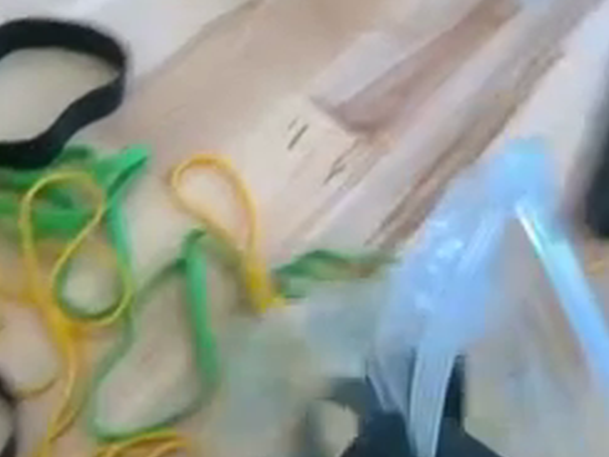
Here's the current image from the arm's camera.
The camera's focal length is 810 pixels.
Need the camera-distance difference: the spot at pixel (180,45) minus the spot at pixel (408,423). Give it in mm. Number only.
265
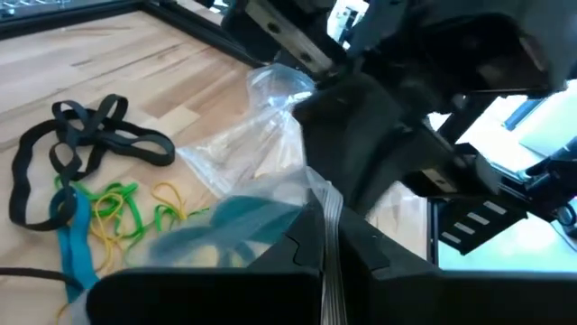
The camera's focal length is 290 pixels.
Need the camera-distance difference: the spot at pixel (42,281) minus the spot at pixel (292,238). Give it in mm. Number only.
186
